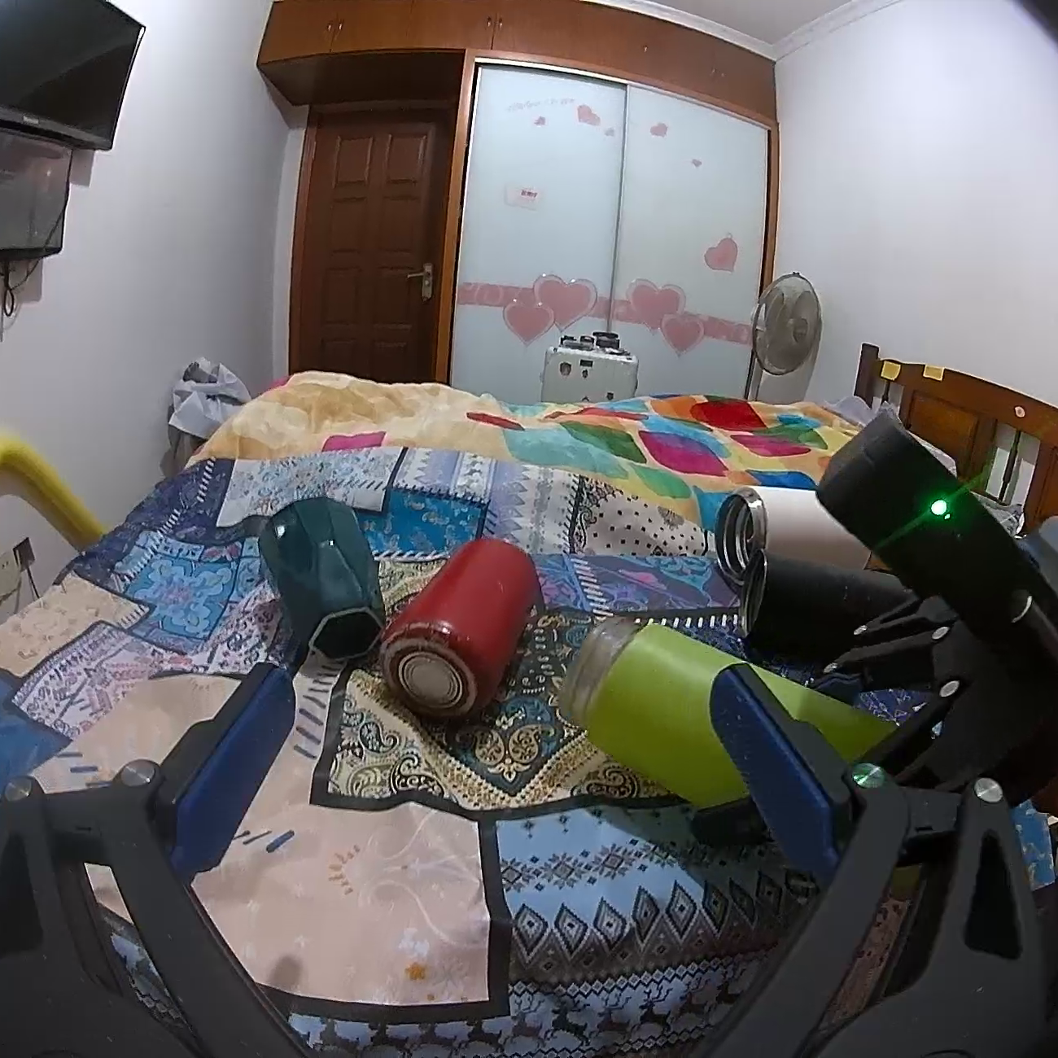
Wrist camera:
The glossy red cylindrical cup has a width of 56mm.
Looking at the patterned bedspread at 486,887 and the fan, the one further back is the fan.
